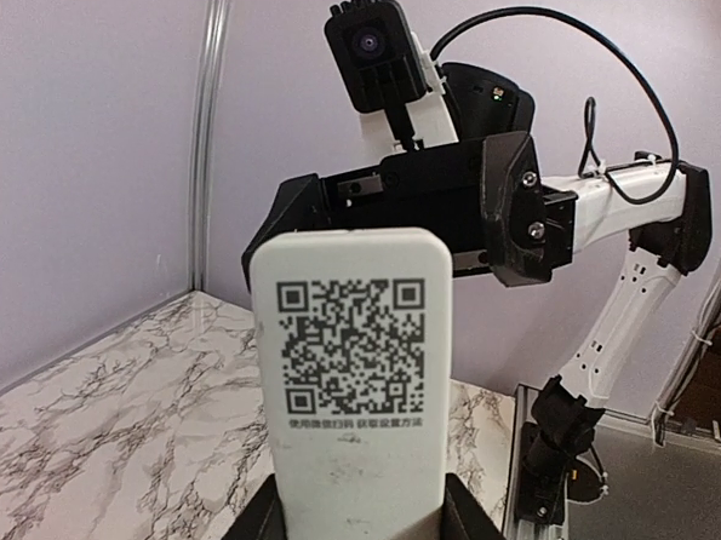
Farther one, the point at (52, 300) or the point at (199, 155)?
the point at (199, 155)
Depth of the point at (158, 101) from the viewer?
0.662 m
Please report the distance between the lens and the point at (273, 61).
0.705 m
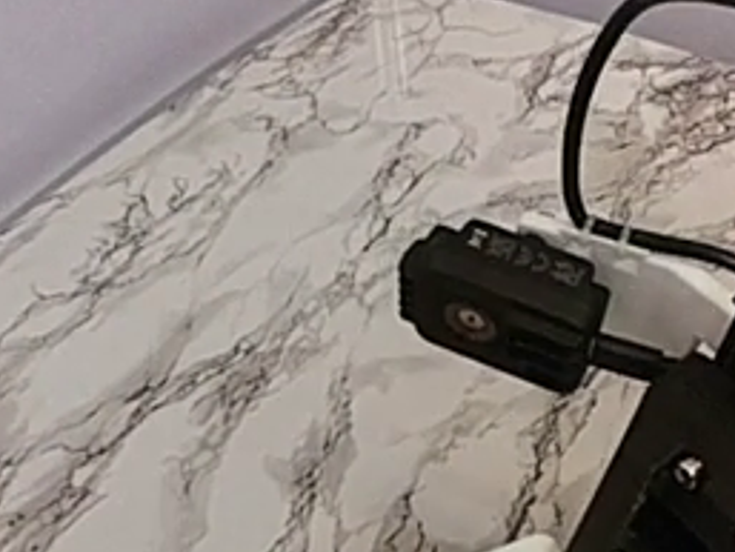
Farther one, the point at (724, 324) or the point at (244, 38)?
the point at (244, 38)
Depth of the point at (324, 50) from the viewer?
0.708 m
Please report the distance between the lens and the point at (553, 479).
0.400 m
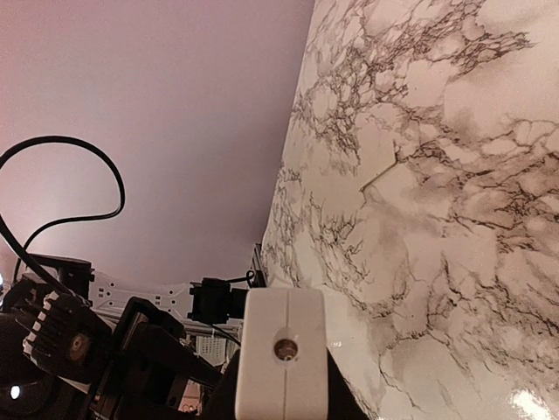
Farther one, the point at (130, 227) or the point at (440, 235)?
the point at (130, 227)
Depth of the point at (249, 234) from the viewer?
0.766 m
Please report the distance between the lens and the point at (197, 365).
0.153 m
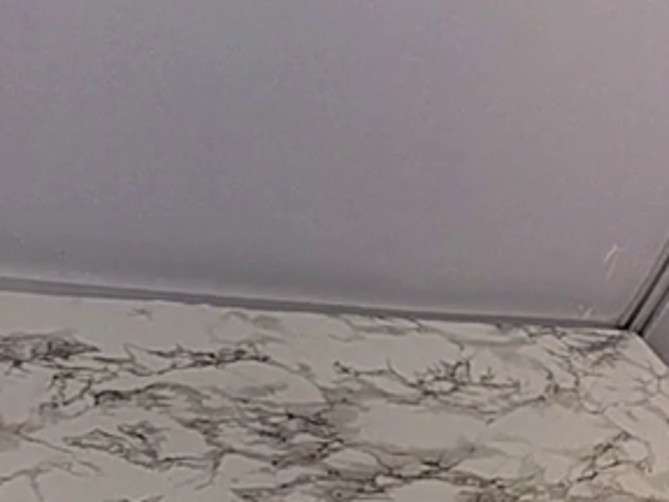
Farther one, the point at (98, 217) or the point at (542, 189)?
the point at (542, 189)
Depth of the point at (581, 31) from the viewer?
0.700 m
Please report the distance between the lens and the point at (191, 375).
0.582 m
